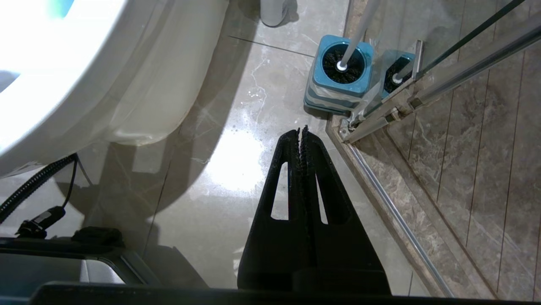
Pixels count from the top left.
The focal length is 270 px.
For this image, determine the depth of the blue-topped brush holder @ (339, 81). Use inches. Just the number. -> 20
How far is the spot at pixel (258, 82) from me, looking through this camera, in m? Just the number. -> 0.66
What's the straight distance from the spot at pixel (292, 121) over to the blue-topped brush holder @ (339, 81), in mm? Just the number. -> 186
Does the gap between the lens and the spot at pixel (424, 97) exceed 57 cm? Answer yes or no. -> No
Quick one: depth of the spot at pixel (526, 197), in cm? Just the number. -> 64
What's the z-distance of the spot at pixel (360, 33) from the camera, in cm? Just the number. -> 40
